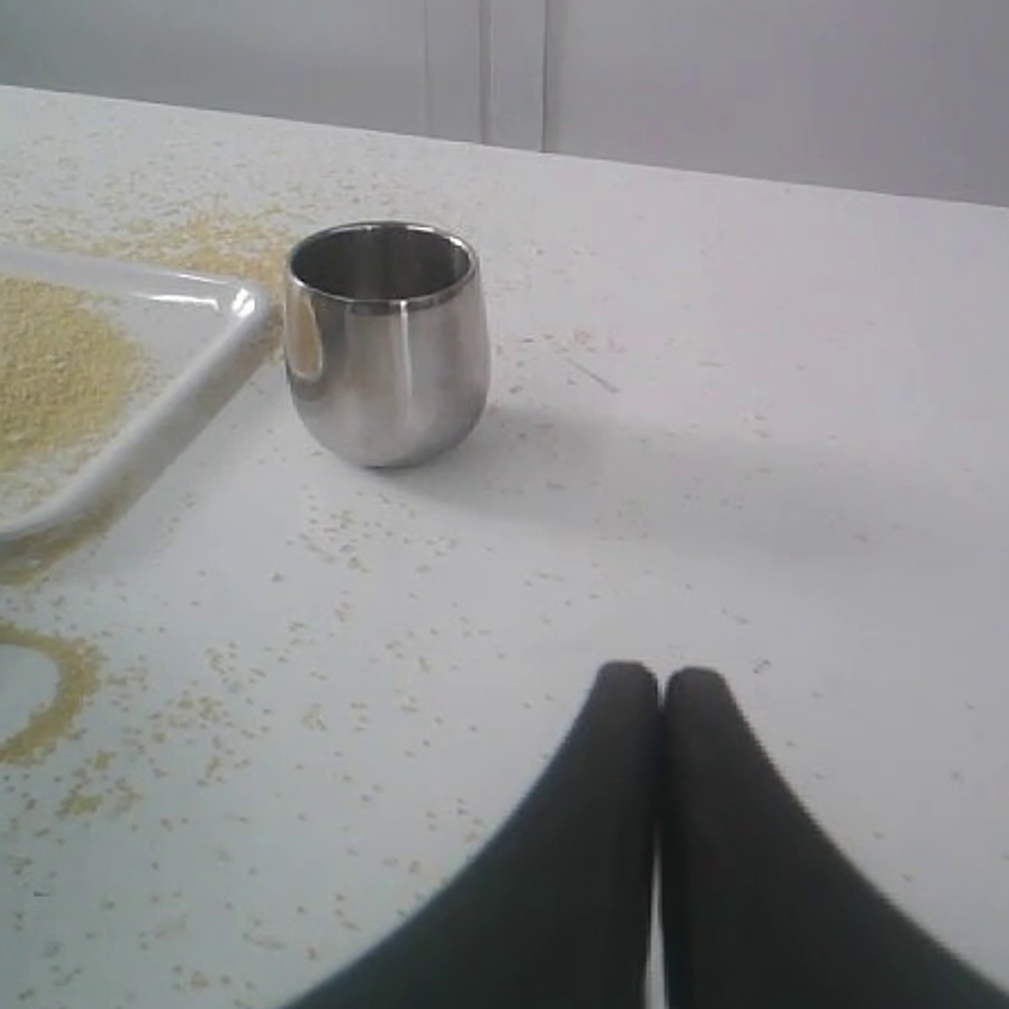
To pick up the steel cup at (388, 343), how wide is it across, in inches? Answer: 2.9
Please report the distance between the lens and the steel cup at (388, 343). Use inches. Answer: 15.2
